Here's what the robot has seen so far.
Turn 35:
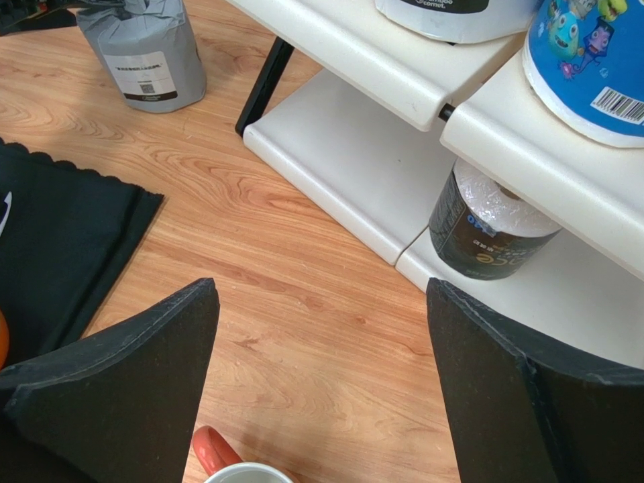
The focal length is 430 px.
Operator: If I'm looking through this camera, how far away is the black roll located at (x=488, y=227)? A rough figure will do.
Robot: Approximately 0.33 m
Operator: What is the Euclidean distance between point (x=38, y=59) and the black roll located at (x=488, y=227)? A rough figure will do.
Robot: Approximately 0.63 m
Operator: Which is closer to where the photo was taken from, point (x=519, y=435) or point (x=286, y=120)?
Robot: Point (x=519, y=435)
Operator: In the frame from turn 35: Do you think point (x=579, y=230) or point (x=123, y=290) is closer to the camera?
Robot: Point (x=579, y=230)
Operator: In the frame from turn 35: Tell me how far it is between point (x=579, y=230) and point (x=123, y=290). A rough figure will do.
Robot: Approximately 0.41 m
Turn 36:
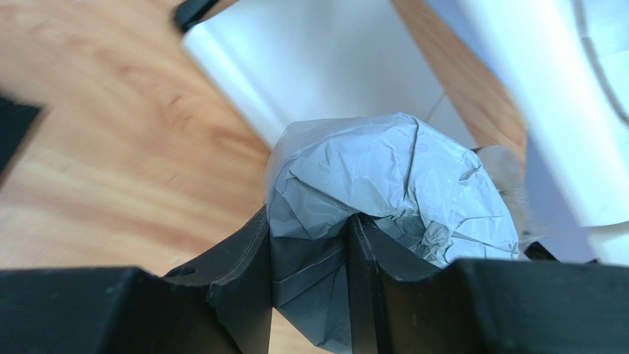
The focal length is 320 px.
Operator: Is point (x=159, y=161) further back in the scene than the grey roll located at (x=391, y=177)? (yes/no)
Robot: Yes
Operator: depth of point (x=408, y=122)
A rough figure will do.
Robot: Approximately 0.13 m
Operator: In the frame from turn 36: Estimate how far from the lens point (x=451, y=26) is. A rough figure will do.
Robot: Approximately 0.53 m
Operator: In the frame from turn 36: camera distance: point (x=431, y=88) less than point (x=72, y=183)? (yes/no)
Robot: No
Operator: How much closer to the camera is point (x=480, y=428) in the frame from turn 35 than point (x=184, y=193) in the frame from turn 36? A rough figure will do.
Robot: 0.16 m
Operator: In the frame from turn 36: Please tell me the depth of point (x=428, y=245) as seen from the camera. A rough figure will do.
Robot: Approximately 0.13 m
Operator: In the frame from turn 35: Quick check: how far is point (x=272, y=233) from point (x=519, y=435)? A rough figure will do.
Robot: Approximately 0.40 m
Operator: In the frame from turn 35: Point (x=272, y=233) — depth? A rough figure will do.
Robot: Approximately 0.47 m
